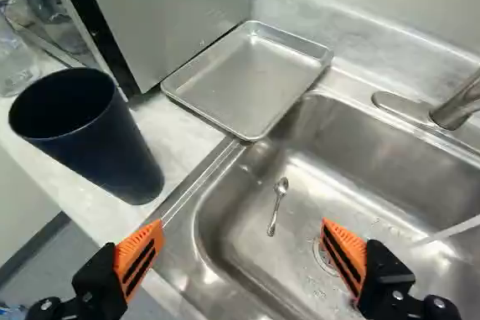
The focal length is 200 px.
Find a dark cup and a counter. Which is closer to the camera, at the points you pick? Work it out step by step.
Dark cup: at (103, 148), depth: about 17.9 cm
Counter: at (170, 123), depth: about 37.1 cm
Depths: 17.9 < 37.1
Closer to the camera: dark cup
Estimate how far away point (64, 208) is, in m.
0.294
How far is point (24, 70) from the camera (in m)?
0.379
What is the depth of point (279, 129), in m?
0.408
